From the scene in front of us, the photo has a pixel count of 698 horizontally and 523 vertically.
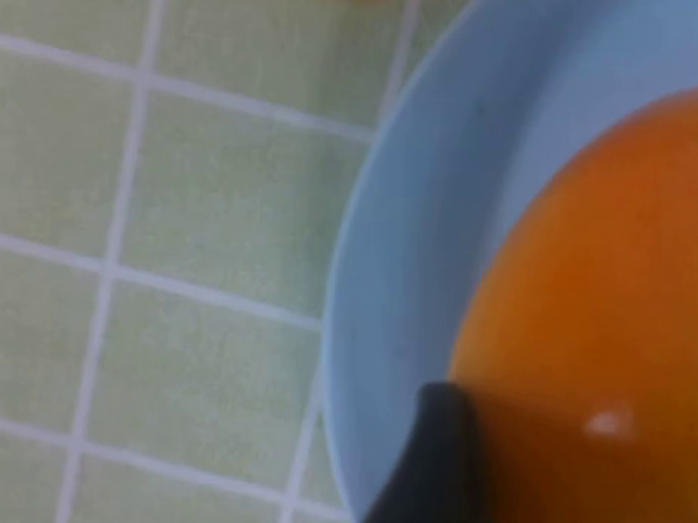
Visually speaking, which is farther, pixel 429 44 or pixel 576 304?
pixel 429 44

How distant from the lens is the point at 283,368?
0.597ft

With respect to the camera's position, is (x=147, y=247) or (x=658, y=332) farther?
(x=147, y=247)

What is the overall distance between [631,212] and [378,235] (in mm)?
71

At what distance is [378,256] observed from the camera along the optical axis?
0.169 m

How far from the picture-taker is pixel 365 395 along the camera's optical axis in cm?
17.5

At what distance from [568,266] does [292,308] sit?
0.085 m

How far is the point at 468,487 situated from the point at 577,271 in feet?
0.099

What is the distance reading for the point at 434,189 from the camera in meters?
0.166

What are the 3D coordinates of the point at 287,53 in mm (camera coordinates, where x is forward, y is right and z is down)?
(170, -11, -39)

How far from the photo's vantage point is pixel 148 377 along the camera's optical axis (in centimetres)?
18.5

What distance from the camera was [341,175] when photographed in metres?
0.174

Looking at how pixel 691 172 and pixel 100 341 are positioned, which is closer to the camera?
pixel 691 172

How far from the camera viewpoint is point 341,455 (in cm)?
18.1

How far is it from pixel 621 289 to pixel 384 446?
88 mm

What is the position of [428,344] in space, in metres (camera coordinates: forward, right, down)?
(0.172, 0.015, 0.016)

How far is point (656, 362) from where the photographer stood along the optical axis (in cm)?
9.6

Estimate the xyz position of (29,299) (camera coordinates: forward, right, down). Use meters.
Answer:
(0.184, -0.064, 0.008)

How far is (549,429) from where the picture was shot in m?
0.098
